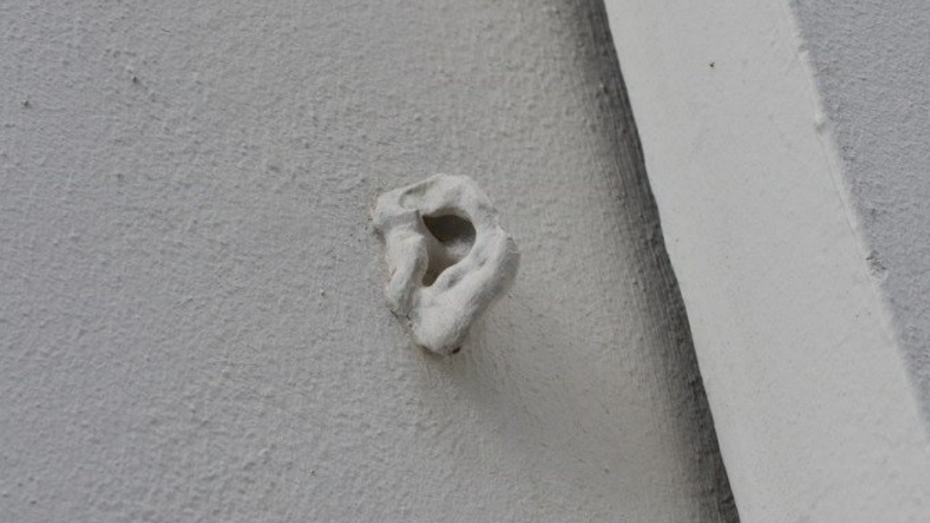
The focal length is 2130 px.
[request] Looking at the picture, what's the actual width of the plaster ear sculpture located at (443,258)? Give it in mm.
[reply] 46 mm
[request] What's the z-distance of the plaster ear sculpture located at (443,258) from the camera? Give it in mm.
[reply] 758 mm
